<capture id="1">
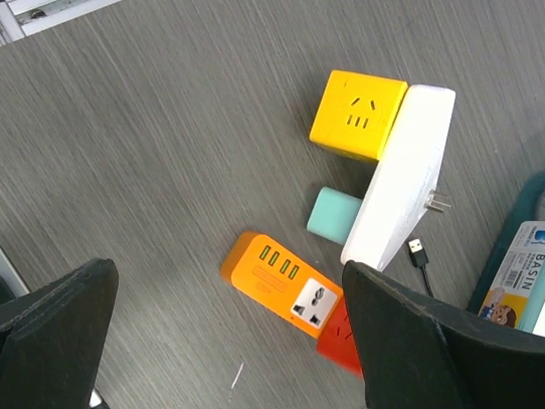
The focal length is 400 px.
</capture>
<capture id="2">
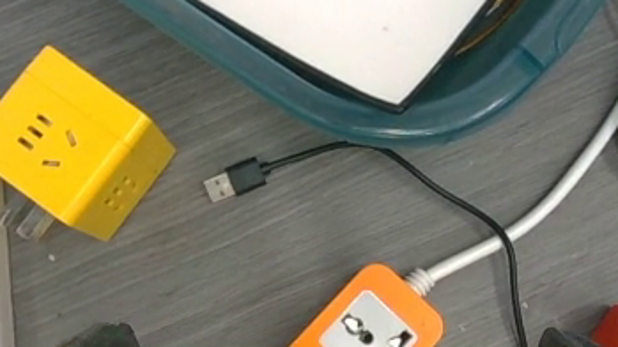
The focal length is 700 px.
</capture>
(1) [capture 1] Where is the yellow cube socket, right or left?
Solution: right
